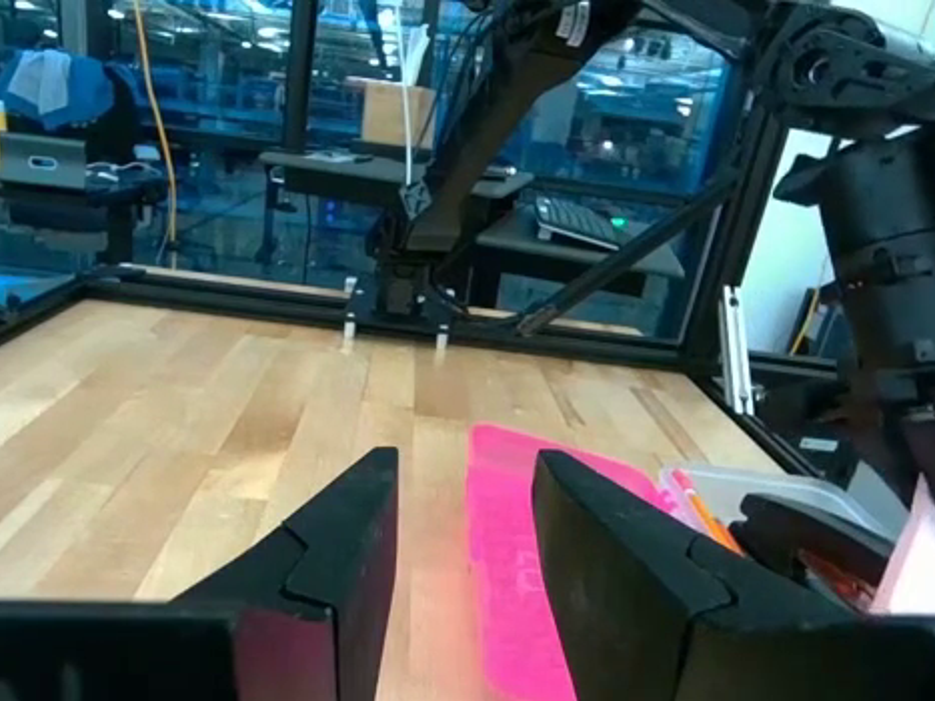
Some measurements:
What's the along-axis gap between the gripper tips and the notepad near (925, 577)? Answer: I'd say 147 millimetres.
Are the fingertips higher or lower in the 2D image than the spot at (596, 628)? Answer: In the 2D image, the fingertips appear higher than the spot at (596, 628).
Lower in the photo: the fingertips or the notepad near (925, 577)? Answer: The notepad near (925, 577) is lower in the photo.
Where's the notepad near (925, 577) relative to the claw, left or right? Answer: Right, I think.
